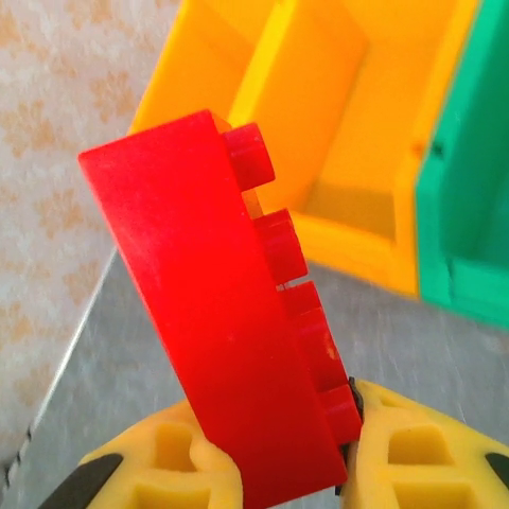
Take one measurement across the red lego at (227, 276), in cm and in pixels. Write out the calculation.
True span ≈ 6.1 cm
Endpoints: (160, 126), (323, 488)
Span in the image = √((323 - 160)² + (488 - 126)²) = 397 px
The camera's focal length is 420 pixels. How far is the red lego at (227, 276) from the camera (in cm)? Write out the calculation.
Depth = focal length · true span / span in the image = 420 · 6.1 / 397 = 6.5 cm
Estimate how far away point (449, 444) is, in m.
0.07
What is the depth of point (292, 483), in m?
0.07
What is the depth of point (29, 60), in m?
0.39
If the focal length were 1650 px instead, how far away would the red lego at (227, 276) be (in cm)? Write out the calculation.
Depth = focal length · true span / span in the image = 1650 · 6.1 / 397 = 25.4 cm
